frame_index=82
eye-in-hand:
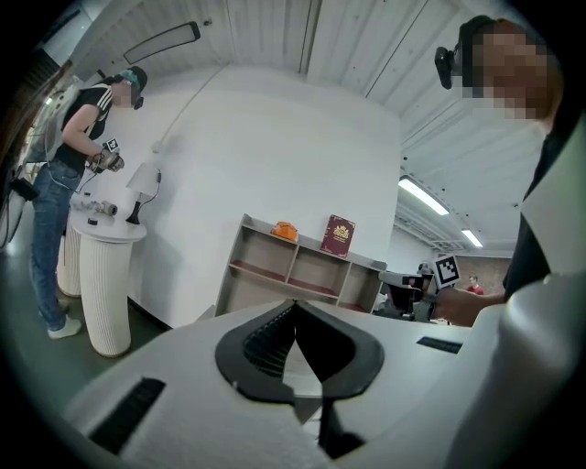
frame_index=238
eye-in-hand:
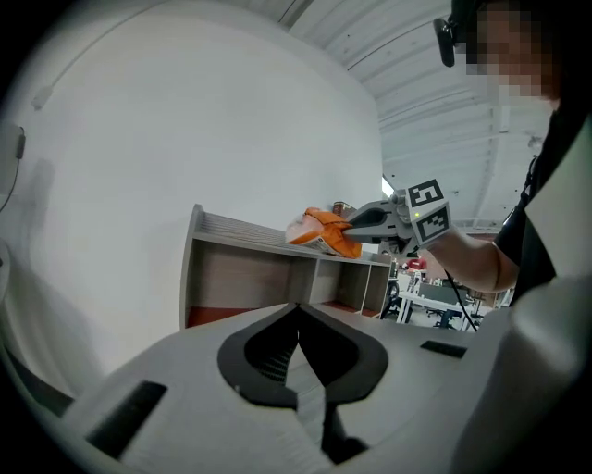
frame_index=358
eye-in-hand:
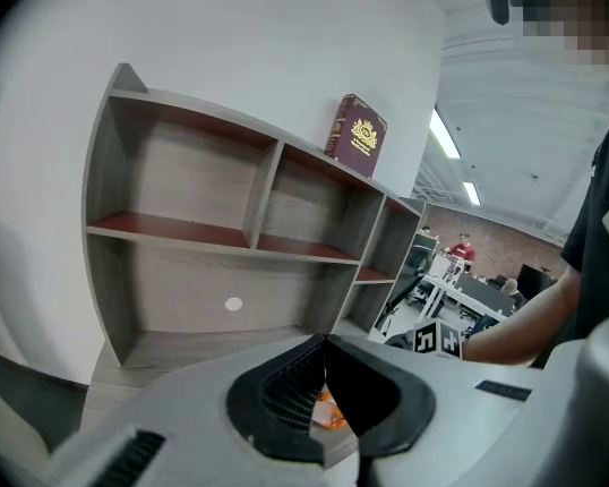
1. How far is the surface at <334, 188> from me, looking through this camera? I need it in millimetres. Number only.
509
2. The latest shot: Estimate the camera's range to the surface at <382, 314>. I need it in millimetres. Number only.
1048
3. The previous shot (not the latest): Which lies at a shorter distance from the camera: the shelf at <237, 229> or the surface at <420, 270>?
shelf at <237, 229>
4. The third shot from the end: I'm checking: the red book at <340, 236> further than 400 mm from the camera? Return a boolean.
True
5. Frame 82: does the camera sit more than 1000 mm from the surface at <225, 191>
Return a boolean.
False
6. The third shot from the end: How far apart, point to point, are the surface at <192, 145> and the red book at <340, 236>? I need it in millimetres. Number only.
1238
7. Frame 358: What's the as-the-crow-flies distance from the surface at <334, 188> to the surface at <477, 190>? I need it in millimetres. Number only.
3751
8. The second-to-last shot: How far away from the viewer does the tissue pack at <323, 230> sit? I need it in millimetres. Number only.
253
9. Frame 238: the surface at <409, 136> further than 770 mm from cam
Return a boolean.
True
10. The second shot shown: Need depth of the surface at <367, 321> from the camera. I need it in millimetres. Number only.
74
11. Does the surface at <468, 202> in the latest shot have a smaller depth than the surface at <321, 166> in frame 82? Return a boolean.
False
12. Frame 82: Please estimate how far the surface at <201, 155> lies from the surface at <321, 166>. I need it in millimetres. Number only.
852
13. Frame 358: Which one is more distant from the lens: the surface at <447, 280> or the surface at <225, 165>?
surface at <447, 280>
